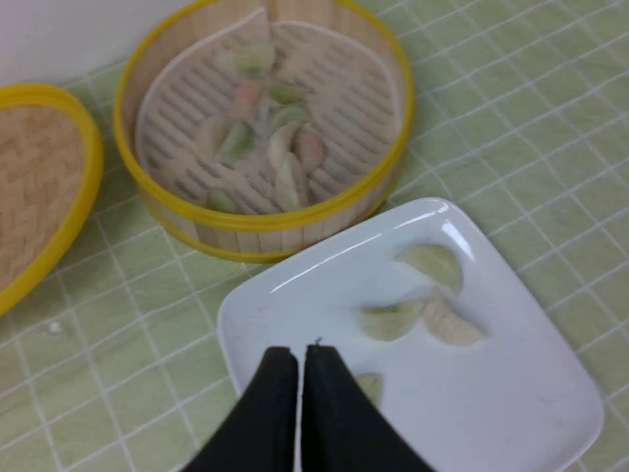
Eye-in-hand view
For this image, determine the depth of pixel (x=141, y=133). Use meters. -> 0.53 m or so.
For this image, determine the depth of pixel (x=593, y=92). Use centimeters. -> The depth is 60 cm.
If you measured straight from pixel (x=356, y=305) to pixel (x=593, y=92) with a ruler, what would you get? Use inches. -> Estimated: 13 in.
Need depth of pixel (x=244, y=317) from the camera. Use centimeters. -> 47 cm from the camera.
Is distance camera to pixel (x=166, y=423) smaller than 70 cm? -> Yep
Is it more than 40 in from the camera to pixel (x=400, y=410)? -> Nope
